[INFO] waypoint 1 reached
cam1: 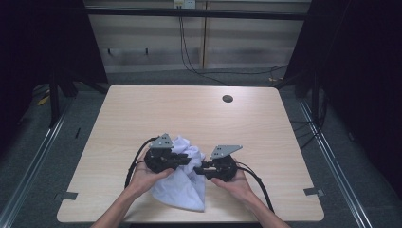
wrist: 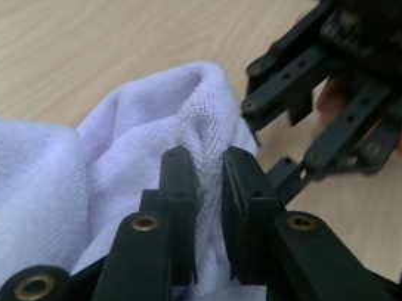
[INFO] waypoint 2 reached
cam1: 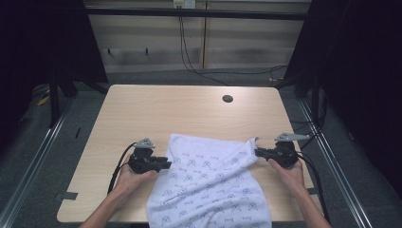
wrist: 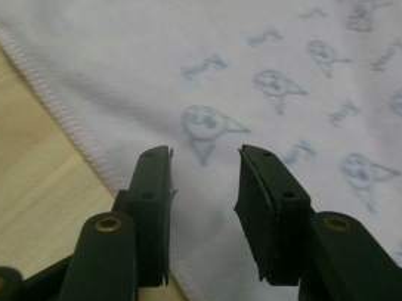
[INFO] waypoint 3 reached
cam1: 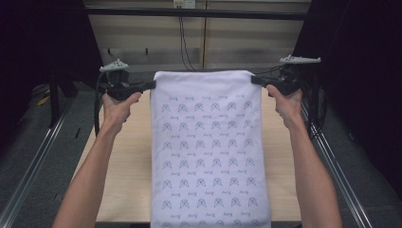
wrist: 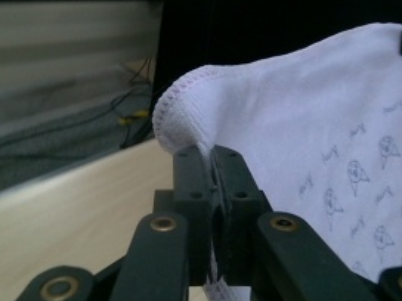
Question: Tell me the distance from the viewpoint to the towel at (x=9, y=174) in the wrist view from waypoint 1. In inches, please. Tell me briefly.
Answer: About 4.4 in from the camera.

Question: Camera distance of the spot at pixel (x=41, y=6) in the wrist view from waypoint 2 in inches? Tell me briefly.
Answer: Looks like 5.5 in.

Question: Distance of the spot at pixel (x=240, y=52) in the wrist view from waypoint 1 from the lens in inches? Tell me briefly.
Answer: 12.6 in or so.

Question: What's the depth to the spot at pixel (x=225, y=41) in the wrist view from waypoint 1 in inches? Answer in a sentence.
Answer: The camera is 12.8 in from the spot at pixel (x=225, y=41) in the wrist view from waypoint 1.

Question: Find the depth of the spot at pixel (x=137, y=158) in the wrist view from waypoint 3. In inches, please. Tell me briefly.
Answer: 19.9 in from the camera.

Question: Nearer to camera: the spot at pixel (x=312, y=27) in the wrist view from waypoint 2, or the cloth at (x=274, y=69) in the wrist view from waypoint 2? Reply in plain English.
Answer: The cloth at (x=274, y=69) in the wrist view from waypoint 2, by the look of it.

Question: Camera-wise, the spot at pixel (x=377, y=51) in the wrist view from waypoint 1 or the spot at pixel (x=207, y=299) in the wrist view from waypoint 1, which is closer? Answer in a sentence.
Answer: The spot at pixel (x=207, y=299) in the wrist view from waypoint 1 is nearer the lens.

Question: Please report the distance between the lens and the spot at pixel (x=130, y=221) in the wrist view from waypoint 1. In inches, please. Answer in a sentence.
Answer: It's roughly 2.7 in from the lens.

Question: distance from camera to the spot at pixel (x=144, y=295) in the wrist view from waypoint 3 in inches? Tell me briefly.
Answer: Around 2.0 in.

